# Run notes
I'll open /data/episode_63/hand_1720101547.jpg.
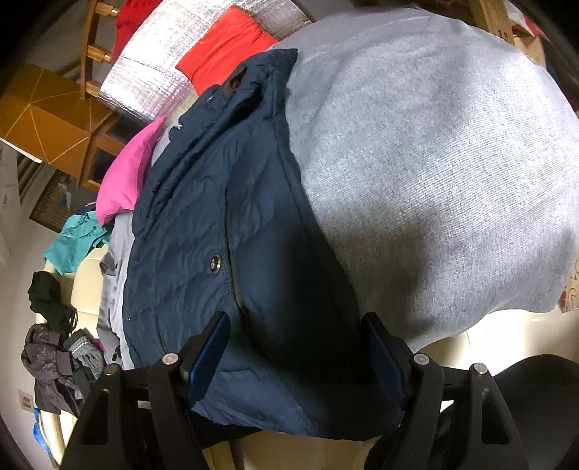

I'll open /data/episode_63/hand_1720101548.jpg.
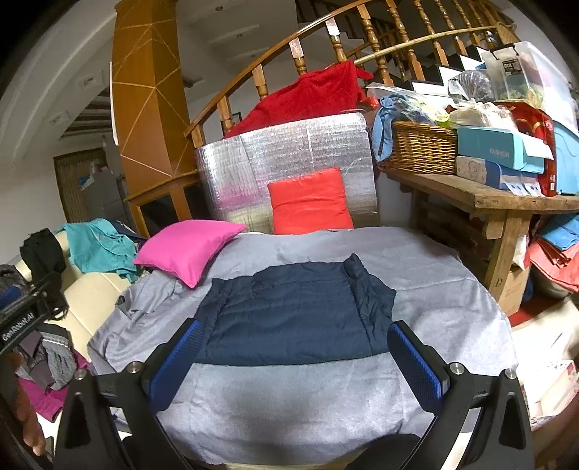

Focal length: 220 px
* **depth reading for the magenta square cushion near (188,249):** 78.7 cm
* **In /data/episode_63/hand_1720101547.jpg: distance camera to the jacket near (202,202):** 21.0 cm
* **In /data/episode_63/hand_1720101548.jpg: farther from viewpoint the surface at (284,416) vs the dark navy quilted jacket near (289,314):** the dark navy quilted jacket near (289,314)
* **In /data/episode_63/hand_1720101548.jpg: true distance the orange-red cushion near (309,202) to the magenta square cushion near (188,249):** 63.3 cm
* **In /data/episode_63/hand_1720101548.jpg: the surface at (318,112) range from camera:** 101.2 cm
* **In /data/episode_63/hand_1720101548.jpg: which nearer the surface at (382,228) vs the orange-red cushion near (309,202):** the surface at (382,228)
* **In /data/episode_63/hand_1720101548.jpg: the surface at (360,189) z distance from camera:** 116.6 cm
